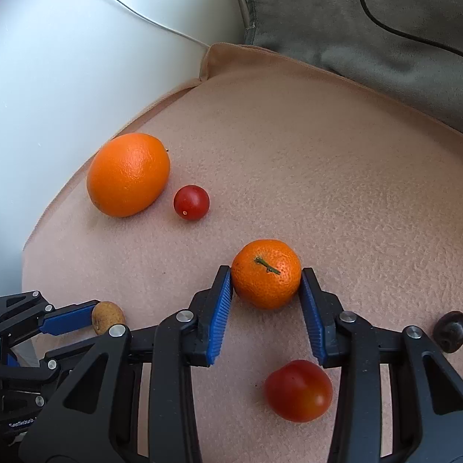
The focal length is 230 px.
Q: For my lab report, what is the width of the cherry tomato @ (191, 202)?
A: 1.0 in.
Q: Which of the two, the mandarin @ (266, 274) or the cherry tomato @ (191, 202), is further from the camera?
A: The cherry tomato.
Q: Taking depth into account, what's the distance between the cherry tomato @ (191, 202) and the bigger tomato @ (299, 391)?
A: 4.9 in.
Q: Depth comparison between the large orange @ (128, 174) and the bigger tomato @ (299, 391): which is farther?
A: The large orange.
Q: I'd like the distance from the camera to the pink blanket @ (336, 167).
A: 6.4 in.
